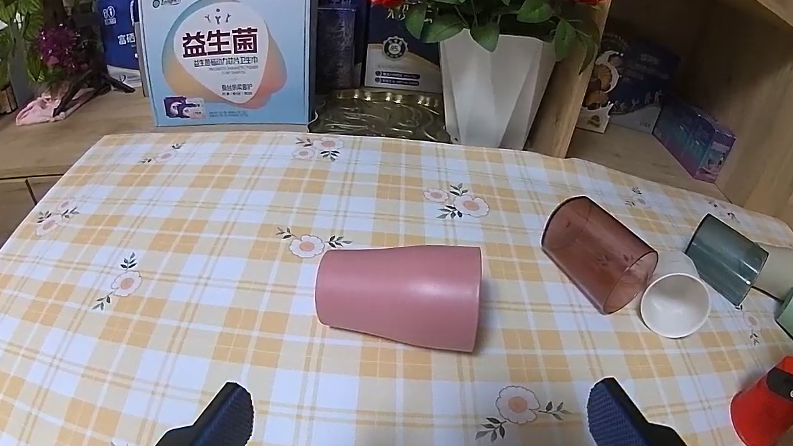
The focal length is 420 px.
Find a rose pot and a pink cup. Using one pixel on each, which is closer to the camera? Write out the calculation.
Rose pot: at (493, 94), depth: about 49.4 cm
Pink cup: at (418, 294), depth: about 25.3 cm
Compare the depths: 25.3 < 49.4
Closer to the camera: pink cup
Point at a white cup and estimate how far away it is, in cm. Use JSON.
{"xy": [674, 307], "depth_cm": 32.4}
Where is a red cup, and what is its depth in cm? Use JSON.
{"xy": [749, 411], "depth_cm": 24.6}
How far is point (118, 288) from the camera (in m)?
0.288
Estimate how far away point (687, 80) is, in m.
0.733
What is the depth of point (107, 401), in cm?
21.6
